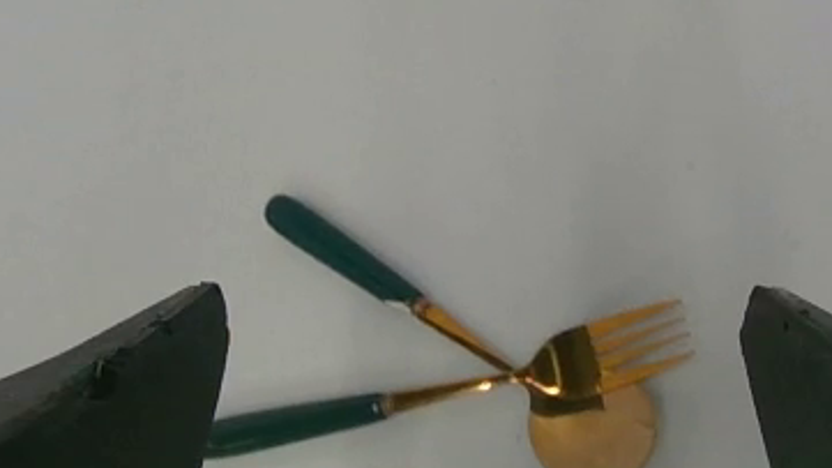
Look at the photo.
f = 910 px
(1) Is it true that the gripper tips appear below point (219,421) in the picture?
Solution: Nope.
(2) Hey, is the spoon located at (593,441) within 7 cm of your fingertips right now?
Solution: Nope.
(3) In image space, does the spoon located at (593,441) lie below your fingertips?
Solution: Yep.
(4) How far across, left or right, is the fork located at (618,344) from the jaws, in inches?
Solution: Right: 2 in.
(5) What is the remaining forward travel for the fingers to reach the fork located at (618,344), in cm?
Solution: 7 cm.
